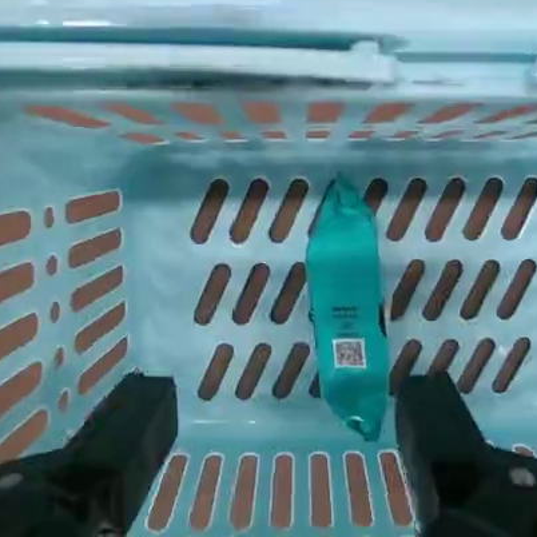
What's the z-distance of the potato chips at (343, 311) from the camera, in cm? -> 25.0
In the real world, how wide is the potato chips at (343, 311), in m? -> 0.035
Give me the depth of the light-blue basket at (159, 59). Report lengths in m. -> 0.106
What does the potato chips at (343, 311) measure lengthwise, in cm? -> 13.0
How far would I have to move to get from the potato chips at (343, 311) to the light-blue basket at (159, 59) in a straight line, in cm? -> 16.9
